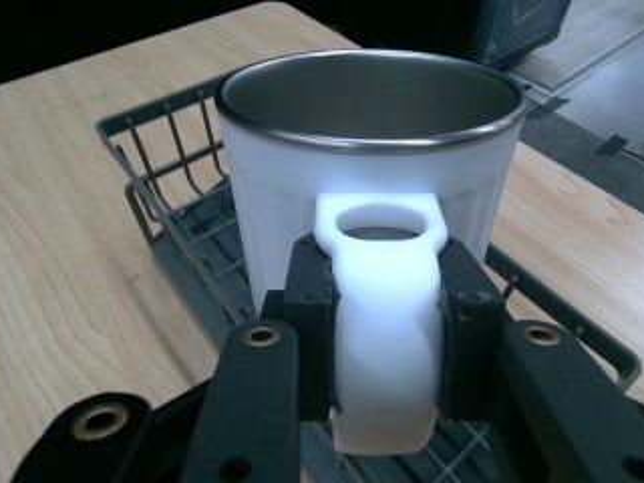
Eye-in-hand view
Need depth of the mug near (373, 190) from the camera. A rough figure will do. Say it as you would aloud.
Ninety-four millimetres.

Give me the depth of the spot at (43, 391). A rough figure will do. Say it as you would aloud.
Two hundred thirty-six millimetres.

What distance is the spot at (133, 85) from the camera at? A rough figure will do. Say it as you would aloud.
Four hundred twenty millimetres.

